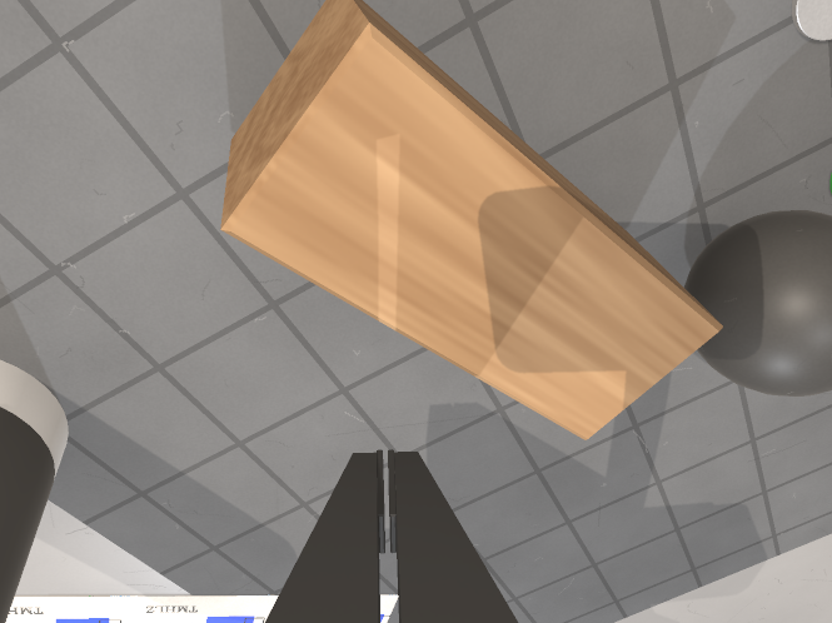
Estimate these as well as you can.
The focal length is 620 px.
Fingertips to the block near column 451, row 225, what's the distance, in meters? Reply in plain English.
The separation between the fingertips and the block near column 451, row 225 measures 0.060 meters.
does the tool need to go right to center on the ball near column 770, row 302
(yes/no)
Yes.
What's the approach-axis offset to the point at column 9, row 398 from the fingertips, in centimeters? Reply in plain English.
Along the gripper's pointing direction, the point at column 9, row 398 lies ahead of the fingertips by 2.5 centimeters.
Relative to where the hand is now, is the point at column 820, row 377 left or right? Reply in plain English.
To bring the tool in line with the point at column 820, row 377, nudge it right.
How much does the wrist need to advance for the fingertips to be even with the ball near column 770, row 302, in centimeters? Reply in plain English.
In the pointing direction, the distance still to close between the jaws and the ball near column 770, row 302 is 2.7 centimeters.
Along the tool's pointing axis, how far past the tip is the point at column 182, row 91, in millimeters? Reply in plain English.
Looking down the gripper's axis, the fingertips are behind the point at column 182, row 91 by 51 millimeters.
